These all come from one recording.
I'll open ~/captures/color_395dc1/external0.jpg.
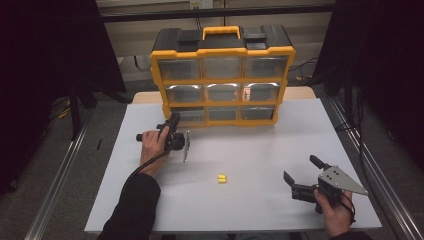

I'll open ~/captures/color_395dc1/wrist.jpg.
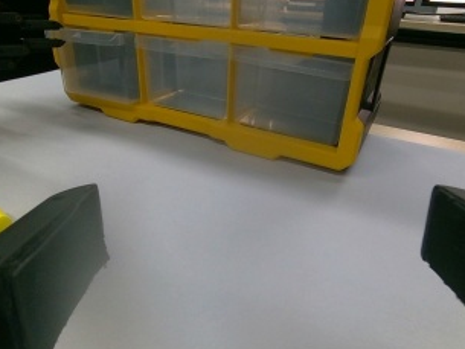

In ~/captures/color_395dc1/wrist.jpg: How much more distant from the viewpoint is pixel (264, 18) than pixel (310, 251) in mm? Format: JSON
{"answer_mm": 81}

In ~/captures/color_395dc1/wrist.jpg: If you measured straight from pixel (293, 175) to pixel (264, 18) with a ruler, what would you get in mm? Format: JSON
{"answer_mm": 147}

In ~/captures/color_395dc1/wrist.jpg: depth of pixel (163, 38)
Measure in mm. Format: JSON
{"answer_mm": 347}

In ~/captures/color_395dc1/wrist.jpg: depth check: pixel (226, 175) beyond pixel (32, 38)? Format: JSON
{"answer": false}

